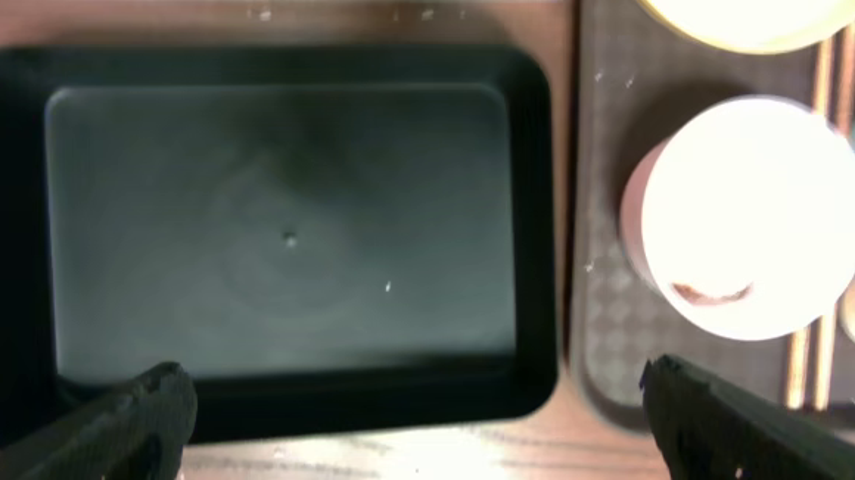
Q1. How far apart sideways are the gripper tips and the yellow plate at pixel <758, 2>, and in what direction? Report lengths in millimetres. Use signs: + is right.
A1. 206

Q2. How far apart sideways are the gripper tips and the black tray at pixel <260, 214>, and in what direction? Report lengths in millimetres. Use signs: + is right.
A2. -82

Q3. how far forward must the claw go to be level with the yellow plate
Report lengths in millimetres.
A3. 241

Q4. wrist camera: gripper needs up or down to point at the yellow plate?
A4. up

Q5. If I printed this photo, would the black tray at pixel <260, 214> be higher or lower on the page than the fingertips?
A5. higher

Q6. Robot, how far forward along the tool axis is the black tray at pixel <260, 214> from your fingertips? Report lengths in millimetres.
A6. 161

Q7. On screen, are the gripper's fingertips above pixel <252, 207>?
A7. no

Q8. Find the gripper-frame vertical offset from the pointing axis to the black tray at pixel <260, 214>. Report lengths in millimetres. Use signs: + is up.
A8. -41

